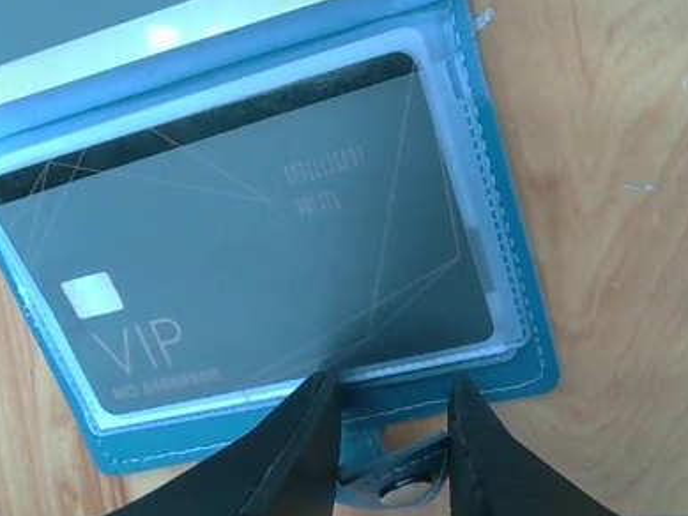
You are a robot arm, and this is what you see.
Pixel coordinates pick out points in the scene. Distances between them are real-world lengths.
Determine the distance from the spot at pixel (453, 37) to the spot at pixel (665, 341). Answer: ~6.9 cm
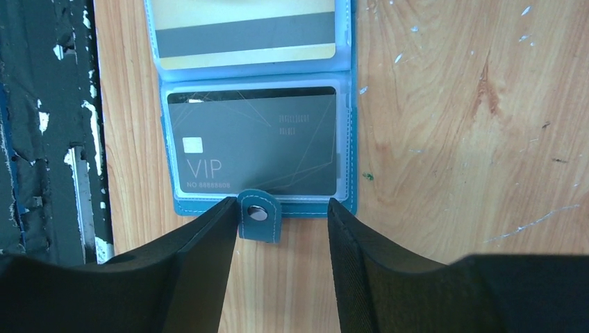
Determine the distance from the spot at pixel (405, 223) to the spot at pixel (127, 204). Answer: ~16.5 cm
